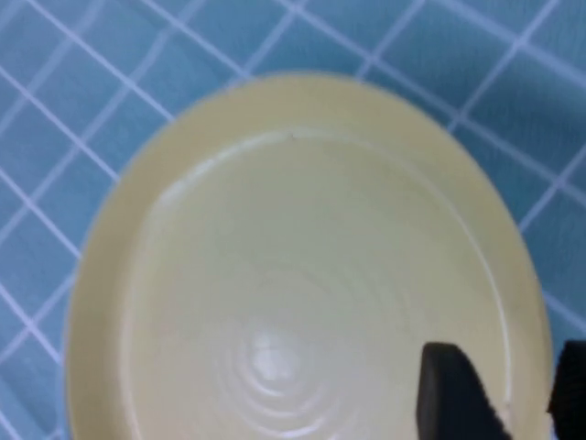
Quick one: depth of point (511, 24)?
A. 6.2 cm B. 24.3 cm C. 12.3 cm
B
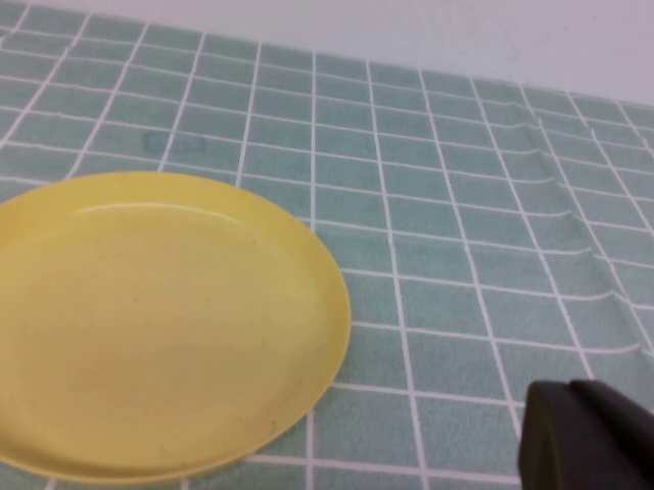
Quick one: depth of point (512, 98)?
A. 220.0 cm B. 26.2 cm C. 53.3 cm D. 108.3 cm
C
